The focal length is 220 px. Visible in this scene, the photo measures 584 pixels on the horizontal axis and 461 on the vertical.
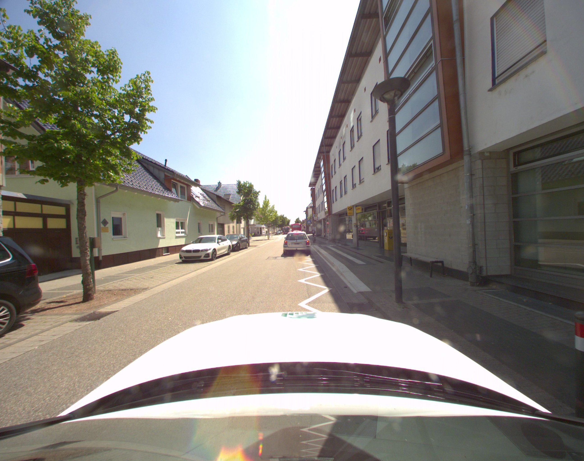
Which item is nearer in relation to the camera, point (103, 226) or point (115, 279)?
point (115, 279)

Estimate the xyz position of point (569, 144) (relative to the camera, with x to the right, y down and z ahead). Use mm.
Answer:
(6069, -1855, 4855)

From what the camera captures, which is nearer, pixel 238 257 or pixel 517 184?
pixel 517 184

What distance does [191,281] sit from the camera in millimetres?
7039

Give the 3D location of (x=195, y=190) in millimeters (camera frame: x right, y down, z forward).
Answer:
(-10897, -4095, 23539)

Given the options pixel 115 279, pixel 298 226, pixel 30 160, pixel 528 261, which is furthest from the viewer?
pixel 298 226

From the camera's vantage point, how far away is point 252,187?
24.1m

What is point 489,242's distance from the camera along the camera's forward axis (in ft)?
16.5

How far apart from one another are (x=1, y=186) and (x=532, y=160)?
14.5m

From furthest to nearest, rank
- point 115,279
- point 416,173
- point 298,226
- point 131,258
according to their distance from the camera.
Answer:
point 298,226
point 131,258
point 115,279
point 416,173

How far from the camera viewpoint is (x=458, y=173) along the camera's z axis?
560 cm

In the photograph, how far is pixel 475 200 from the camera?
200 inches

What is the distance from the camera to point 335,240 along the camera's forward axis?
24.8 m

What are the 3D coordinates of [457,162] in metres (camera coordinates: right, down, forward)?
(4.13, -1.68, 5.57)

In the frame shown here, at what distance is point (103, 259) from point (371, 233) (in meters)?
16.0

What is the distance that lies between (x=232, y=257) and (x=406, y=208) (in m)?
10.6

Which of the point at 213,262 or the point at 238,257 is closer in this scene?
the point at 213,262

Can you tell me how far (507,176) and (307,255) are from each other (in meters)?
9.64

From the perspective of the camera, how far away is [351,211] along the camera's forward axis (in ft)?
53.8

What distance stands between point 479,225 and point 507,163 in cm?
147

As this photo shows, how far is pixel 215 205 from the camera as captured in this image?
84.4 ft

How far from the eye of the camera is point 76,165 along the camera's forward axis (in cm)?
536

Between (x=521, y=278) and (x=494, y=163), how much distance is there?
2.55 m
